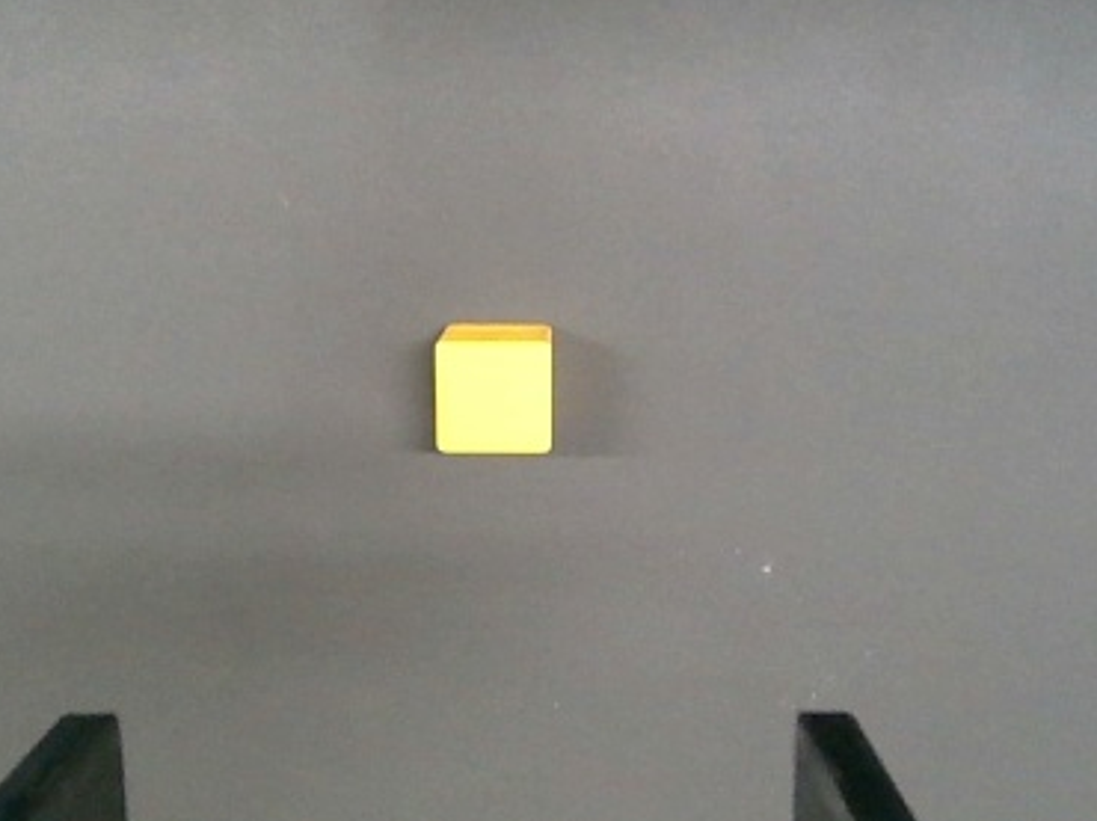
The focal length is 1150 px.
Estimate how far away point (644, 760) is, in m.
0.583
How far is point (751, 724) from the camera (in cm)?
57.9
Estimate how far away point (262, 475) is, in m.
0.564
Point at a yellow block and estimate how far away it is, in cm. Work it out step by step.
Pixel: (493, 366)
Opposite edges: (437, 388), (552, 388)
Apparent size = 552 − 437 = 115 px
Physical size ≈ 5.0 cm
Depth = focal length × physical size ÷ apparent size = 1150 × 5.0 ÷ 115 = 50.0 cm
